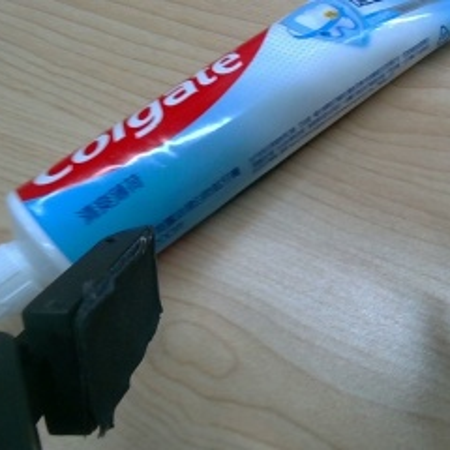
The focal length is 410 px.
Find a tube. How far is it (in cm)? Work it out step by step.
Position in the image: (231, 120)
Endpoints: (185, 81), (252, 183)
Apparent size = sqrt((252 - 185)^2 + (183 - 81)^2) = 122 px
Real size: about 3.7 cm
Distance = focal length * real size / apparent size = 410 * 3.7 / 122 = 12.4 cm
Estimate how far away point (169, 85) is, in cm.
17.2
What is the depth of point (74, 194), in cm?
10.5
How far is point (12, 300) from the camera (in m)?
0.109
